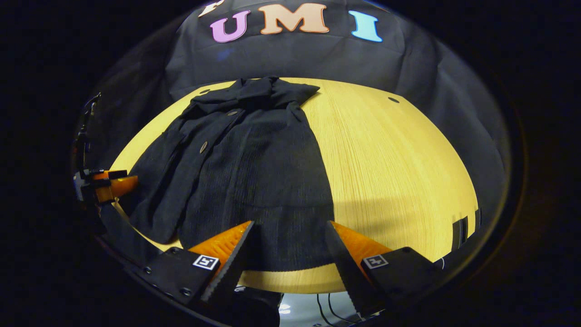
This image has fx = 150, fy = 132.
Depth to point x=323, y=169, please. Around 8.0 inches.
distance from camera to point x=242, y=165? Around 7.7 inches.
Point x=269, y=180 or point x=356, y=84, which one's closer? Point x=269, y=180.
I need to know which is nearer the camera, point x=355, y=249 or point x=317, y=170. Point x=355, y=249.
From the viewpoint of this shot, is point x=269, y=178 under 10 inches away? Yes.
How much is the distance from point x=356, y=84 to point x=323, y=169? Around 28.9 inches.
